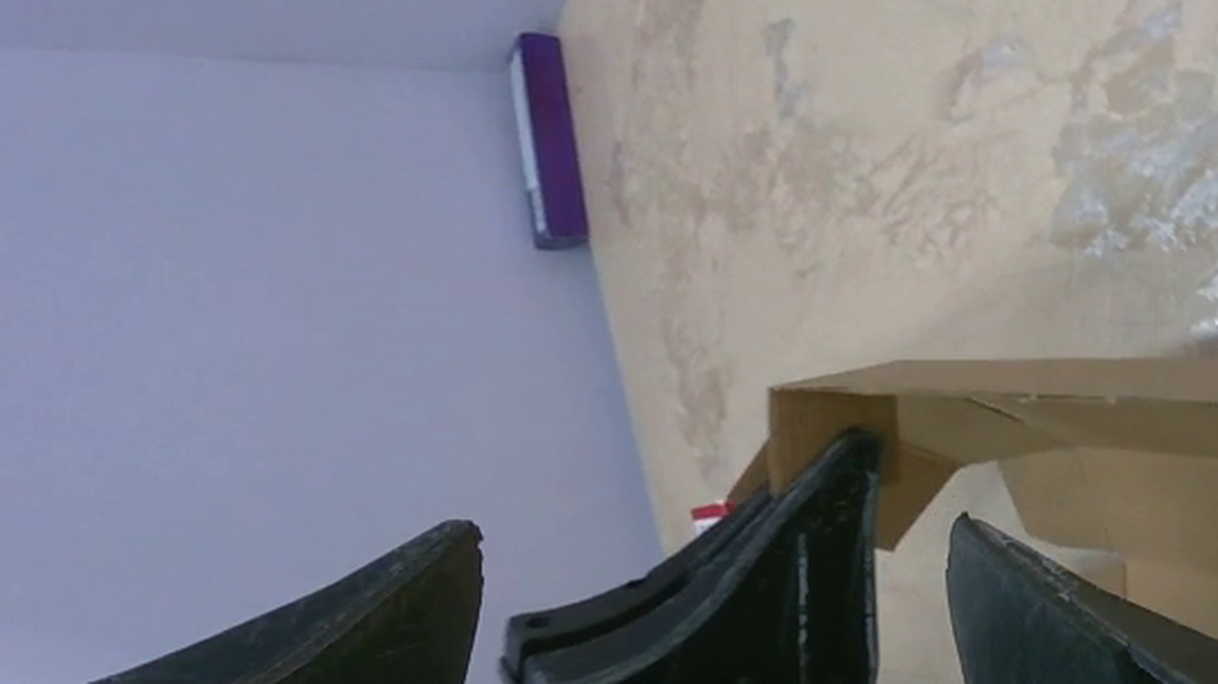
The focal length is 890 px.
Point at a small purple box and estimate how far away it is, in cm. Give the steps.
Position in the image: (536, 61)
Edge pixels: (532, 35), (562, 247)
Apparent size = √((562 − 532)² + (247 − 35)²) = 214 px
Physical size ≈ 19.3 cm
Distance = focal length × physical size ÷ apparent size = 890 × 19.3 ÷ 214 = 80.3 cm
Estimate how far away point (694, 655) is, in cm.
23.8
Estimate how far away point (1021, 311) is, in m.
0.367
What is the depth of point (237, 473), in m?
0.686
